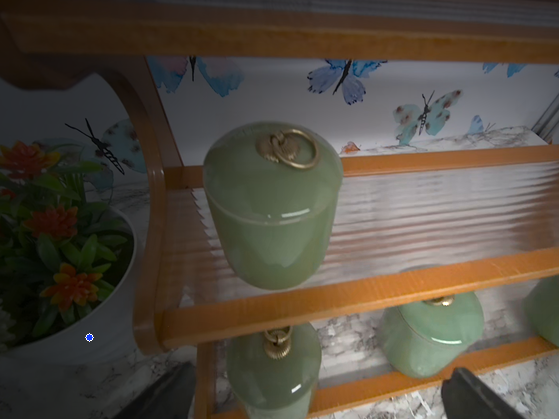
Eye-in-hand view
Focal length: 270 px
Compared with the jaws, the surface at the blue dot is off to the left.
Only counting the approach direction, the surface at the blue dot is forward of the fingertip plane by 9 centimetres.
